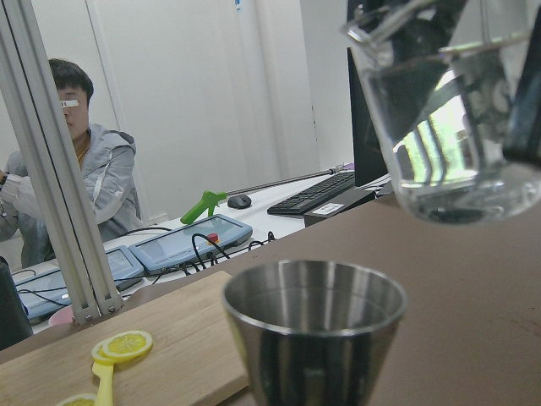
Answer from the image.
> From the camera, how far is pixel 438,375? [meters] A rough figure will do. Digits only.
0.39
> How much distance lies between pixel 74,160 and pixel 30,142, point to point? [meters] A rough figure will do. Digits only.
0.06
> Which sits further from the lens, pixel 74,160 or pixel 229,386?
pixel 74,160
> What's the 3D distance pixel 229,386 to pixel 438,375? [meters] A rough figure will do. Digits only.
0.21
